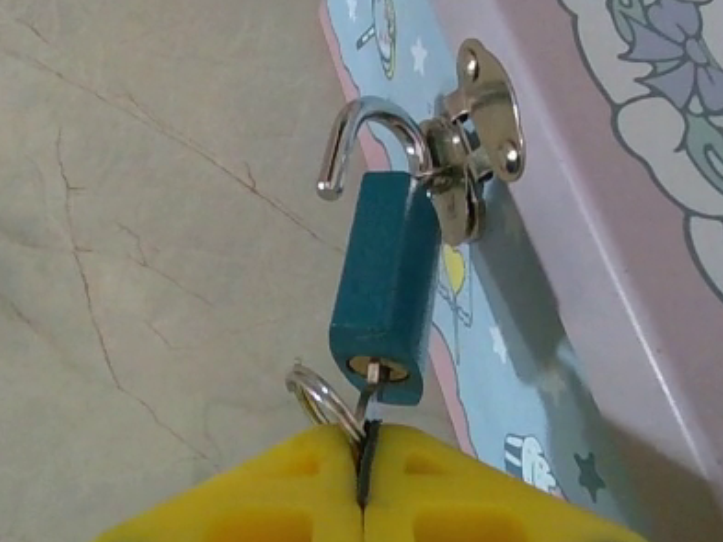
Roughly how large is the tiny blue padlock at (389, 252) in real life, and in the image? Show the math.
Physical size ≈ 2.7 cm
Endpoints: (376, 359), (399, 171)
Size in pixels = √((399 - 376)² + (359 - 171)²) = 189 px
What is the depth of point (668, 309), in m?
0.080
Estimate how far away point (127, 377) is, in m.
0.138
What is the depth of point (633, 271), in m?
0.082
